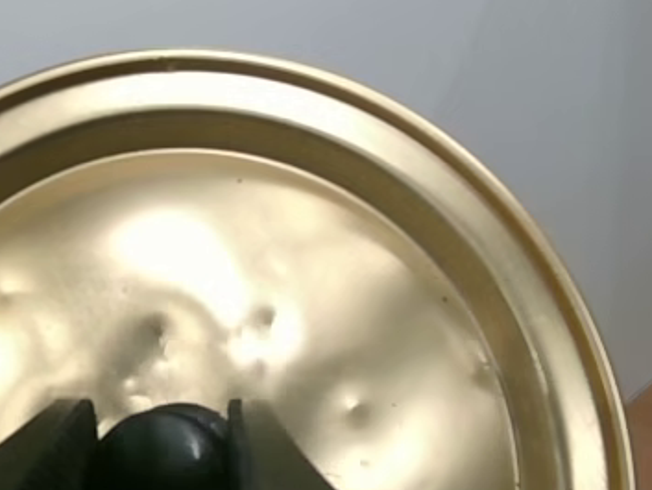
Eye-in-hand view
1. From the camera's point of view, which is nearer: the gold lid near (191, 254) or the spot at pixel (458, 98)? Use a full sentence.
Of the two, the gold lid near (191, 254) and the spot at pixel (458, 98), the one nearest the camera is the gold lid near (191, 254).
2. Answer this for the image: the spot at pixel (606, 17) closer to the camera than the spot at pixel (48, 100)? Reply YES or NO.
NO
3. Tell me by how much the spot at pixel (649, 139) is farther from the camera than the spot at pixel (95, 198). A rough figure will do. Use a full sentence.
The spot at pixel (649, 139) is more remote from the camera than the spot at pixel (95, 198) by 23 inches.
